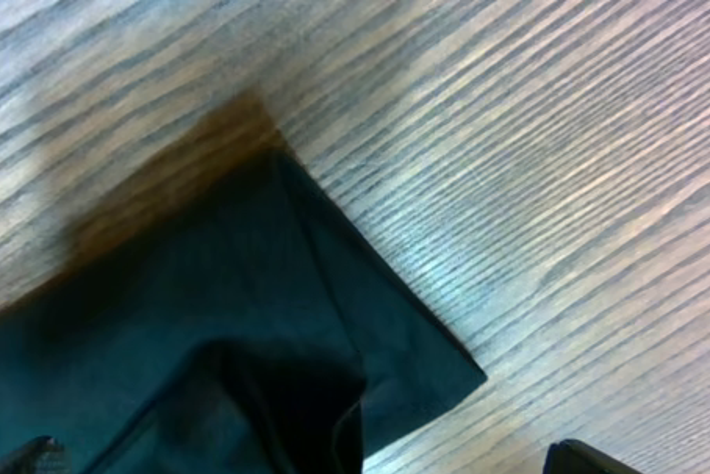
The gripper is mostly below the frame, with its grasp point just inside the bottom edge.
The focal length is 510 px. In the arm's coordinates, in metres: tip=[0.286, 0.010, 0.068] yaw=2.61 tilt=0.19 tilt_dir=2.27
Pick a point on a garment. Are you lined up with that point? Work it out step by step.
Garment: pixel (235, 357)
Going straight down, the gripper lands at: (266, 288)
Gap right in the image ≈ -0.011 m
Gap up in the image ≈ -0.026 m
Image right, in the arm's axes = (cos(yaw), sin(yaw)) = (cos(2.61), sin(2.61)) = (-0.862, 0.507)
Image up, in the arm's axes = (-sin(yaw), cos(yaw)) = (-0.507, -0.862)
Move = gap right · image right + gap up · image up = -0.011 · (-0.862, 0.507) + (-0.026) · (-0.507, -0.862) = (0.023, 0.017) m
Target = tip + move = (0.286, 0.010) + (0.023, 0.017) = (0.309, 0.027) m
Length of the move = √(0.023² + 0.017²) = 0.029 m
Lined up (within 0.02 m)? 0.029 ≥ 0.02, so no
